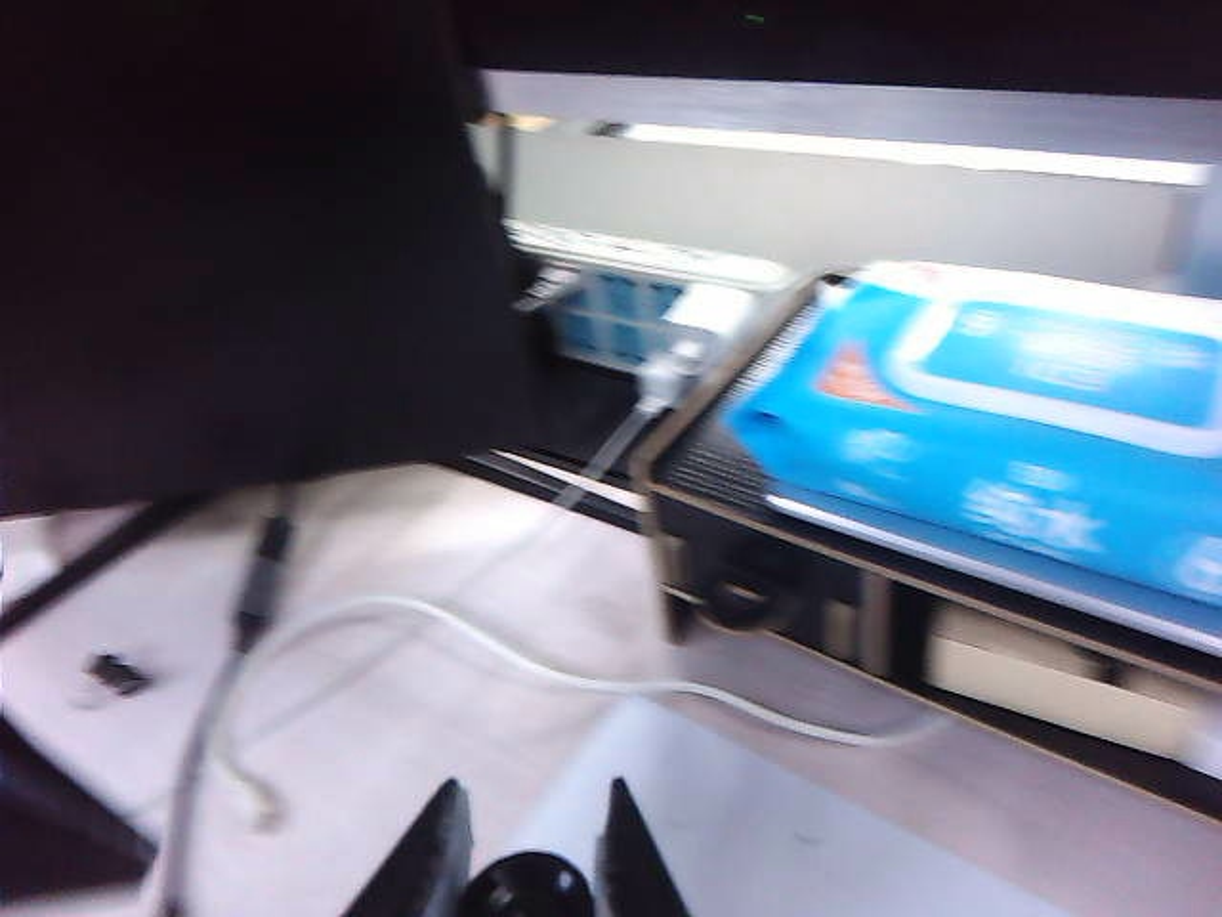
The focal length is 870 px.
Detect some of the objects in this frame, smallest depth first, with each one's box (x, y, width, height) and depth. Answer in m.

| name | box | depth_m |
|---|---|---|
| black monitor | [456, 0, 766, 97] | 0.253 |
| blue wet wipes pack | [726, 262, 496, 344] | 0.289 |
| white charging cable | [212, 594, 731, 235] | 0.395 |
| black monitor | [0, 0, 531, 514] | 0.422 |
| small black plastic part | [86, 653, 65, 42] | 0.460 |
| white power adapter | [636, 283, 122, 132] | 0.529 |
| white power strip | [504, 220, 290, 72] | 0.580 |

